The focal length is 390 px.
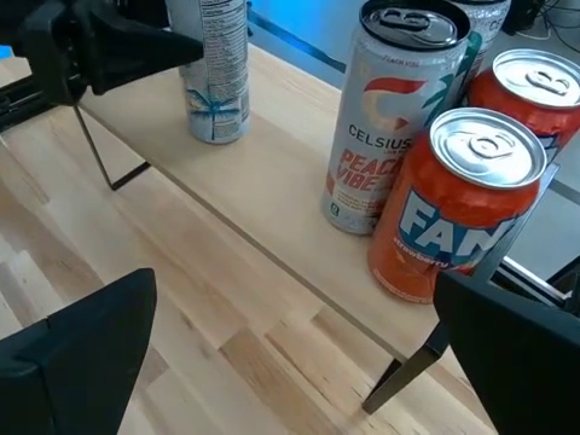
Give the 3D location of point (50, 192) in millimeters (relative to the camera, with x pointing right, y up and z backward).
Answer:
(-315, 32, -494)

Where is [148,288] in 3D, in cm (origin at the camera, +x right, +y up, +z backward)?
(-3.6, -1.8, -9.7)

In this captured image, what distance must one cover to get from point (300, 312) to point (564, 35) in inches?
111.98

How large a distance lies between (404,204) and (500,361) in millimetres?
136

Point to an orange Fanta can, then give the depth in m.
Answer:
[460, 201], 0.186 m

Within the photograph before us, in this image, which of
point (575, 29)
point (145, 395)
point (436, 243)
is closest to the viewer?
point (436, 243)

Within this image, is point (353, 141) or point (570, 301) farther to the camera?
point (570, 301)

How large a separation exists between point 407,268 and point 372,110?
0.096 meters

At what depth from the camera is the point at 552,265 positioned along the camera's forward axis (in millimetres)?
1467

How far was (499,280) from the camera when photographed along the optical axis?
45.7cm

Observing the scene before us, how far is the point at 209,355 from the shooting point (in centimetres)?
38.7

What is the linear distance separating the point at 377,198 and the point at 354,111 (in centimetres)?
7.0

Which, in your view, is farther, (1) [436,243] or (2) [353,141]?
(2) [353,141]

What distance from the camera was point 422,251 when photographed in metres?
0.219

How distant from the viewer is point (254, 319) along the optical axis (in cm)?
41.3

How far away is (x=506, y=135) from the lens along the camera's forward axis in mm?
197

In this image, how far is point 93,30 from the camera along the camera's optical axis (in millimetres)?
235

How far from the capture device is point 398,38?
18.9 cm
